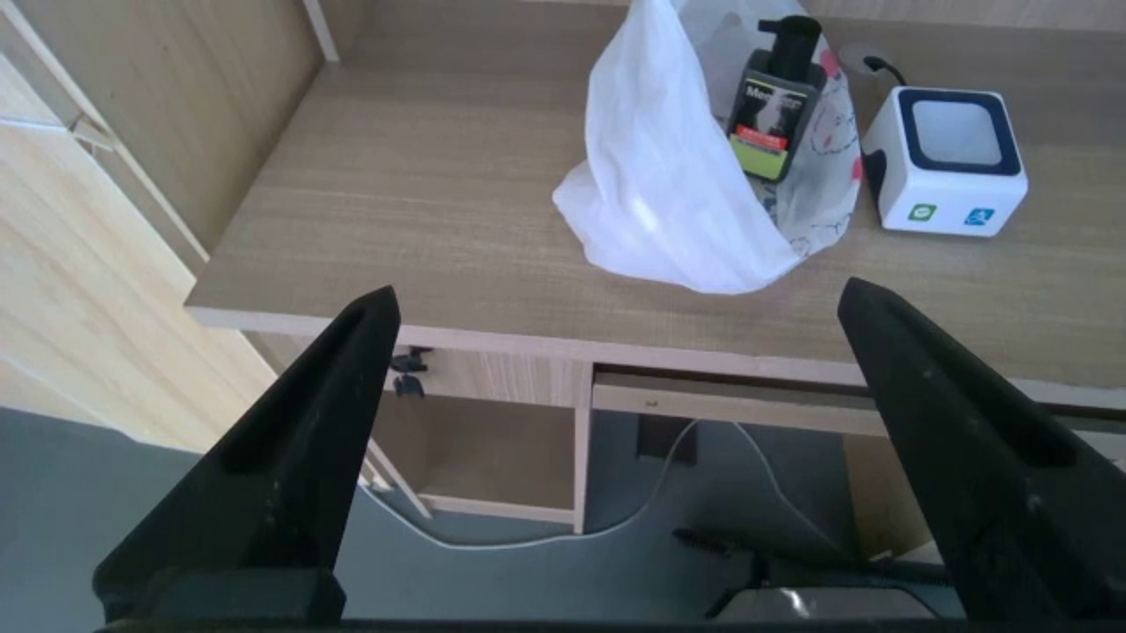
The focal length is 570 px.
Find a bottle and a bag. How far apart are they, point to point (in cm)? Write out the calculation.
Bottle: at (783, 78), depth ≈ 42.4 cm
Bag: at (671, 218), depth ≈ 39.3 cm
Difference across the image ≈ 14.6 cm
Depth difference = 42.4 - 39.3 = 3.1 cm
Straight-line distance = sqrt(difference across the image^2 + depth difference^2) = sqrt(14.6^2 + 3.1^2) = 14.9 cm
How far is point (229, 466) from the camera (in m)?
0.081
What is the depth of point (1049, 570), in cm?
7.0
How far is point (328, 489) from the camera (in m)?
0.092
